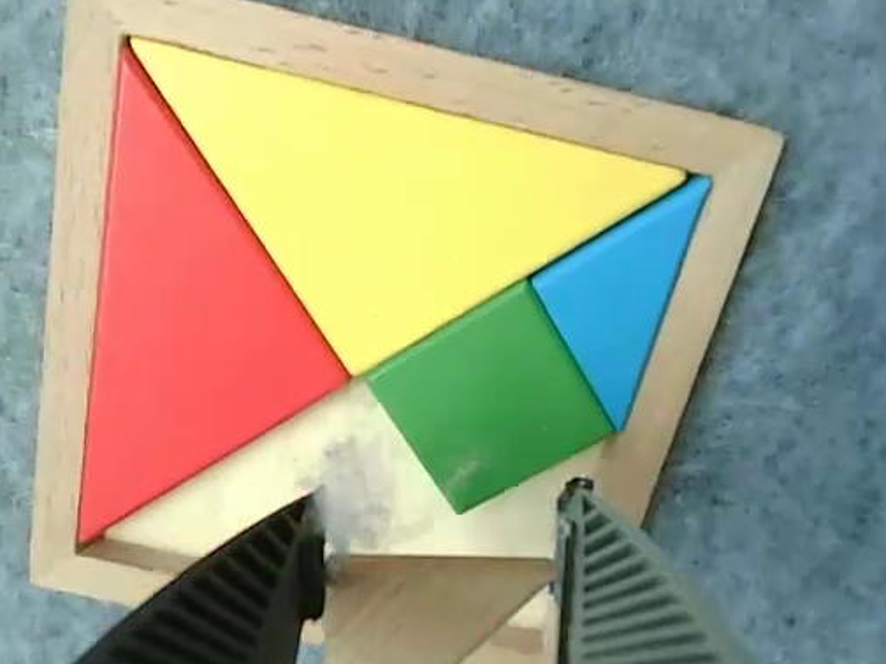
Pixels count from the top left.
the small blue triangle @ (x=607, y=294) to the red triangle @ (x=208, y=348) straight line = 3 in.
